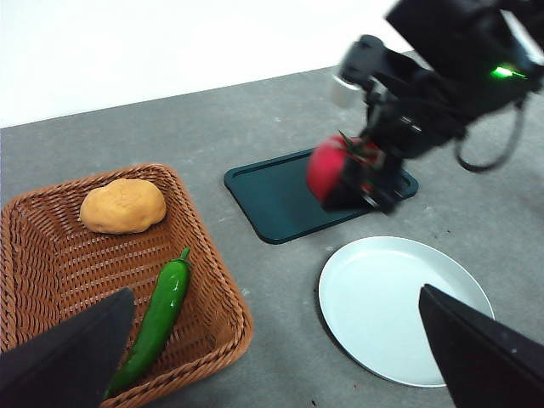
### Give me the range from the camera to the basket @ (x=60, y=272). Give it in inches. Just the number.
17.1

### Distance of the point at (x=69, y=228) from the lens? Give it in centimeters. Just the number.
47.9

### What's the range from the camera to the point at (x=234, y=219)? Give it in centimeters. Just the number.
52.4

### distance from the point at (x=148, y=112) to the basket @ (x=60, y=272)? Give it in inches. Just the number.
15.0

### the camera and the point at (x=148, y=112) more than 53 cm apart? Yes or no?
yes

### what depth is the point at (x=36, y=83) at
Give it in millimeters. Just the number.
650

